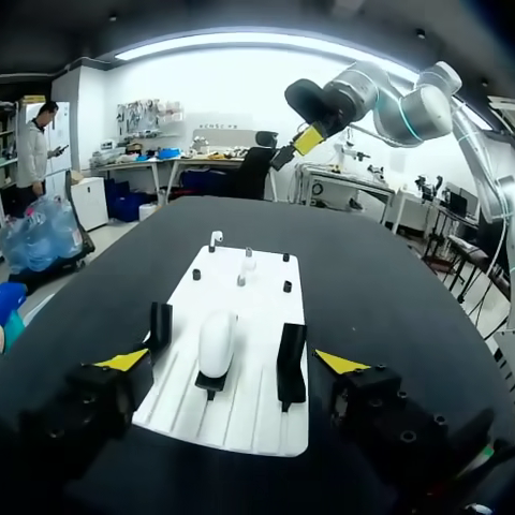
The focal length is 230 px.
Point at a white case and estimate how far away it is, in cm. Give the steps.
Location: (217, 341)
Edge pixels: (198, 341), (233, 345)
Span in pixels = sqrt((233 - 198)^2 + (345 - 341)^2) = 35 px
Actual span: about 2.6 cm
Distance from the camera = focal length * actual span / span in pixels = 230 * 2.6 / 35 = 17.1 cm
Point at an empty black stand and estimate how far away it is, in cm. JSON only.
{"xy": [291, 366], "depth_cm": 16.7}
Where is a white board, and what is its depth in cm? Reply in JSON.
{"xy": [254, 413], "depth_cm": 15.2}
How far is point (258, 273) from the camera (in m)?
0.320
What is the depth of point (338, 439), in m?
0.129
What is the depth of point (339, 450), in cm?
12.1
